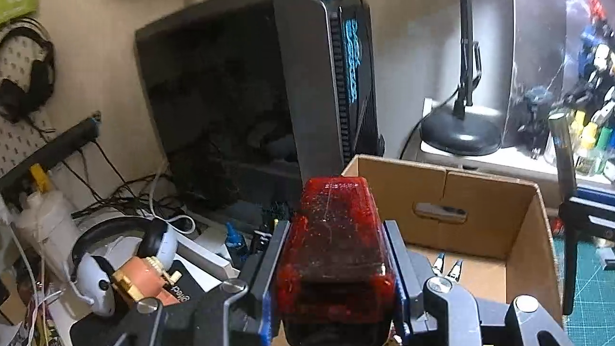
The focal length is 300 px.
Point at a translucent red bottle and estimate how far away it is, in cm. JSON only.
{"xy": [333, 255], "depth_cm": 8.5}
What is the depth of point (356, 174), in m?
0.434
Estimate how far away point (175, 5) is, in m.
0.672
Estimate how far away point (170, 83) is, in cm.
52.8
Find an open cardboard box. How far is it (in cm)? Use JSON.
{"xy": [527, 217], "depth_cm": 34.8}
